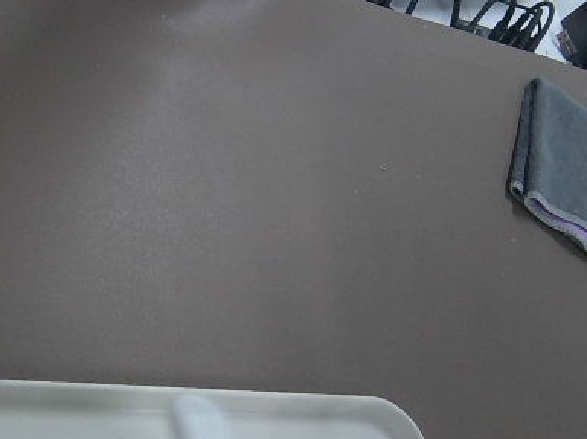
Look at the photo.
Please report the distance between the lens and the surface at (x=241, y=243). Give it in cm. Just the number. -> 38.2
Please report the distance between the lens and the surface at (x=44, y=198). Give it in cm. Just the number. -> 33.6
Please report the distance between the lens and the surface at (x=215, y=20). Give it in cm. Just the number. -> 44.3
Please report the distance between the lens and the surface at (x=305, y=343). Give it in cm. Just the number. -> 37.5
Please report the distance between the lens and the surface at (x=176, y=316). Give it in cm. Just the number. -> 34.4
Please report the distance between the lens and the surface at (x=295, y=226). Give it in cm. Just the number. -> 40.5
